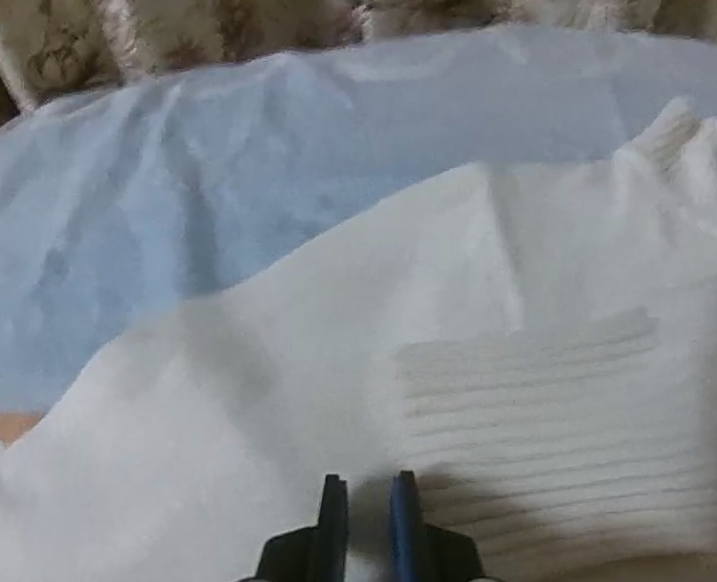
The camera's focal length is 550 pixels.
Work out which of the small white knit sweater near (206,438) and the spot at (292,552) is closer to the camera. It may not be in the frame, in which case answer none.
The spot at (292,552).
From the camera's point of view, is the spot at (122,407) more than 9 centimeters away? Answer yes or no.
Yes.
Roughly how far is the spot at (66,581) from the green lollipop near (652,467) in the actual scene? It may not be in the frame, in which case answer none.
none
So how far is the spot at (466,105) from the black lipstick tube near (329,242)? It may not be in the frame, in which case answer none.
none
between the spot at (689,92) and the spot at (82,373) which is further from camera
The spot at (689,92).
At which pixel can you see a ribbed cuff, and how far away, in cm? It may not be in the frame, in which case answer none.
(542,421), 13.5 centimeters
